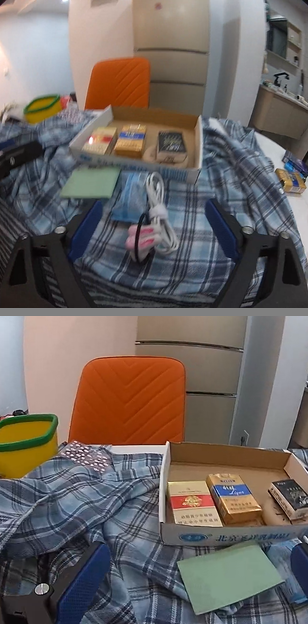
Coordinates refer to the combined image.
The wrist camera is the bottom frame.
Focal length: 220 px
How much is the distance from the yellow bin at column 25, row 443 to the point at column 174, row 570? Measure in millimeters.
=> 279 mm
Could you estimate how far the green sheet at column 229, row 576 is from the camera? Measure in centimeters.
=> It's roughly 18.4 cm from the lens.
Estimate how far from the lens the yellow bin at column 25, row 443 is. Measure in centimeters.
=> 29.0 cm from the camera.
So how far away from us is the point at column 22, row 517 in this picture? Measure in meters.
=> Roughly 0.145 m from the viewpoint.
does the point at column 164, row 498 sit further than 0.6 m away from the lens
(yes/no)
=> no
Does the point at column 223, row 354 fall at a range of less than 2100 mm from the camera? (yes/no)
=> yes
